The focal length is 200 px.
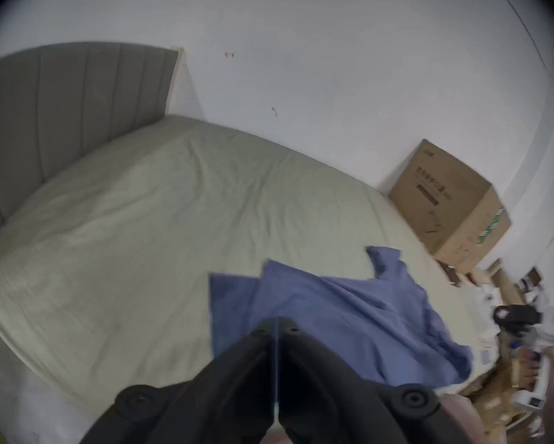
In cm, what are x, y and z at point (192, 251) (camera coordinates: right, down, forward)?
(-15.0, 5.1, 33.4)

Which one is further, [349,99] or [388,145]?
[388,145]

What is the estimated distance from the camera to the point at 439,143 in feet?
3.355

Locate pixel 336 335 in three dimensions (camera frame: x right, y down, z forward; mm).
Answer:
(102, 190, 294)

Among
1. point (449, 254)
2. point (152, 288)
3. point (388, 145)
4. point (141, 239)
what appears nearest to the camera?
point (152, 288)

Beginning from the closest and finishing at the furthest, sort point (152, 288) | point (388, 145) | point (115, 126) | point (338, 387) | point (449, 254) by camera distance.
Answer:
point (338, 387), point (152, 288), point (115, 126), point (449, 254), point (388, 145)

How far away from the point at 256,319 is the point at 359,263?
33.5cm

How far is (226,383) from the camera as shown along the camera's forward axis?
51mm

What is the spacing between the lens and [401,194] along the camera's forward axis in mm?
1163

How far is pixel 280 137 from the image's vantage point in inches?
42.32

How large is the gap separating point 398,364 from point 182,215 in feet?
1.771

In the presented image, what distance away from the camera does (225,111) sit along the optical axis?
3.194 feet

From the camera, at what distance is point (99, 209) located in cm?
30.5

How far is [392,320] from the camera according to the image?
0.340 metres

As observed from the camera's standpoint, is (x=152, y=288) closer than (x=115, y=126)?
Yes

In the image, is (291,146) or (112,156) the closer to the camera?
(112,156)

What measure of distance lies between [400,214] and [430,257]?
365 mm

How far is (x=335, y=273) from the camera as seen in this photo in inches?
17.06

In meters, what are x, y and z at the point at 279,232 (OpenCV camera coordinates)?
(0.006, 0.025, 0.468)

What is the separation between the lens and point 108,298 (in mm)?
205

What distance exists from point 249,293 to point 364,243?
434mm

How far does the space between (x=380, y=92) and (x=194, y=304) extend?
1.272 metres

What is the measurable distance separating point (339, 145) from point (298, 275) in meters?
0.970
